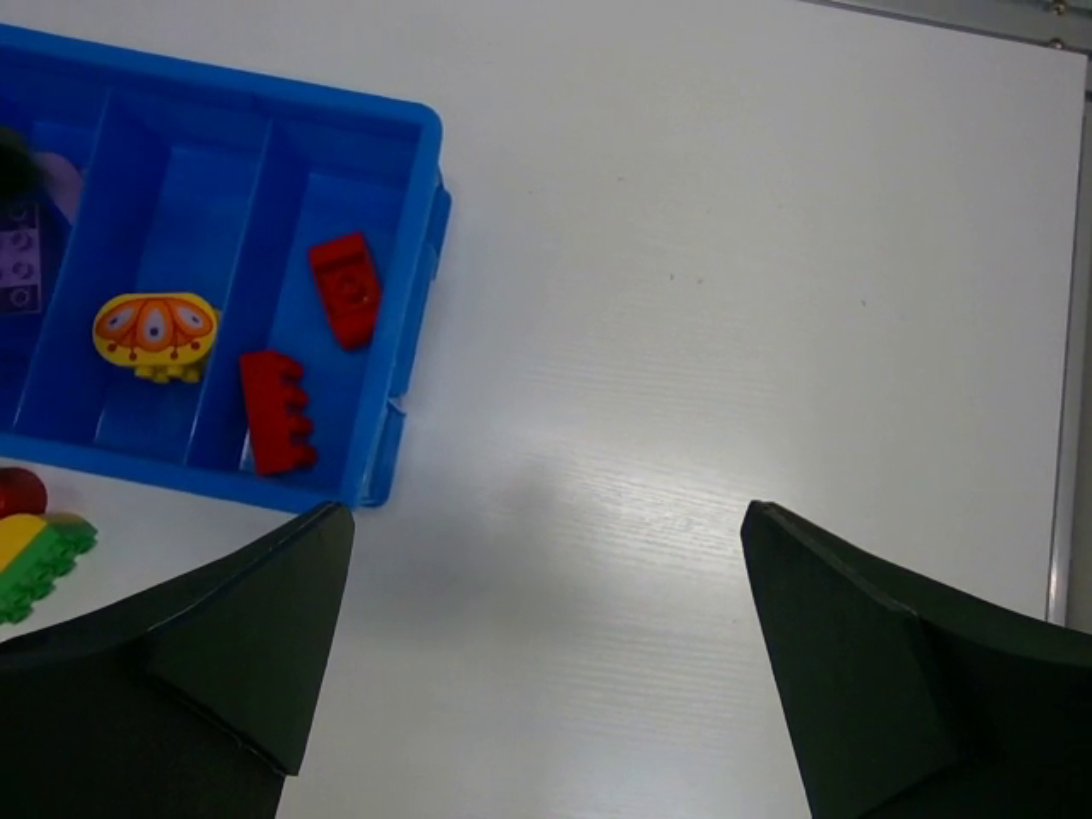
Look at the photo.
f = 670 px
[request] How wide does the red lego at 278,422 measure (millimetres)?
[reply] Around 30 mm across.
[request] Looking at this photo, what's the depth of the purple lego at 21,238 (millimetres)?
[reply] Looks like 362 mm.
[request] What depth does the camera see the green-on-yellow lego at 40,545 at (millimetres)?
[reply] I'd estimate 339 mm.
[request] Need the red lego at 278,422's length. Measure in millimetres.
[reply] I make the red lego at 278,422 about 64 mm.
